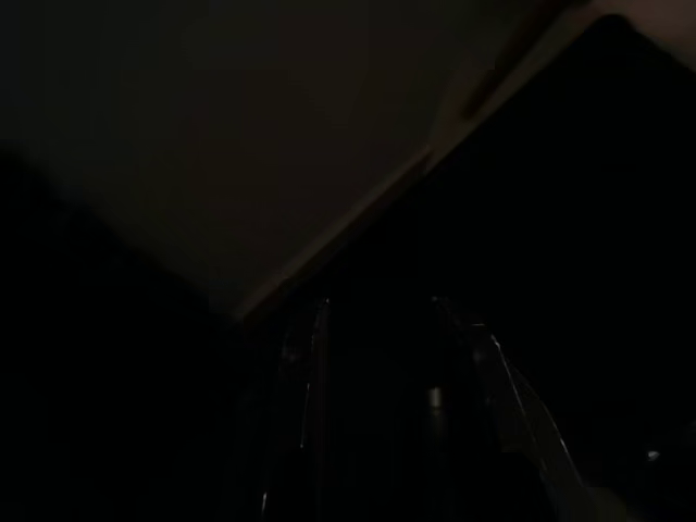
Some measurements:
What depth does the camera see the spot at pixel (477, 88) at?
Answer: Approx. 75.9 cm.
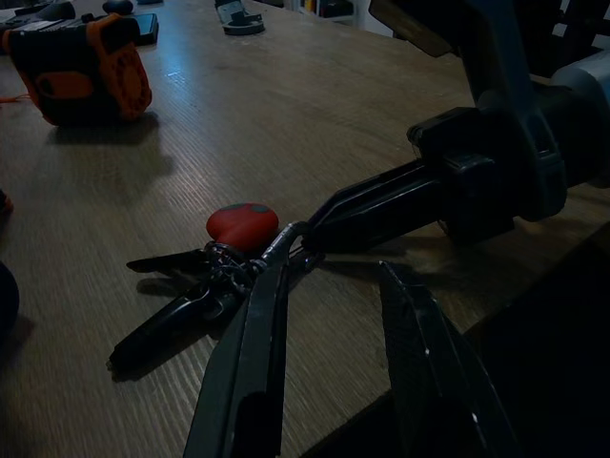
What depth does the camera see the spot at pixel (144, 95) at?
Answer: Approx. 37.0 cm.
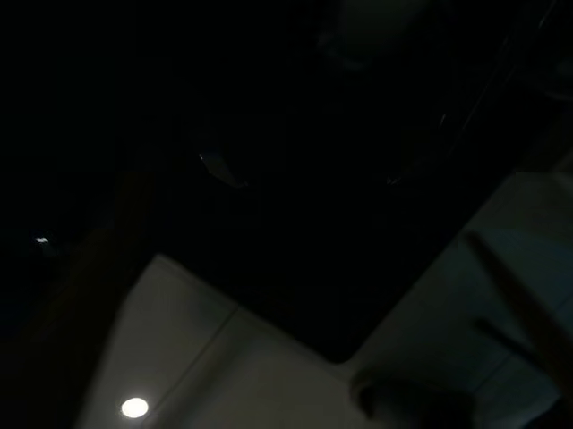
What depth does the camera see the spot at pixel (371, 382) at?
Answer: Approx. 81.9 cm.
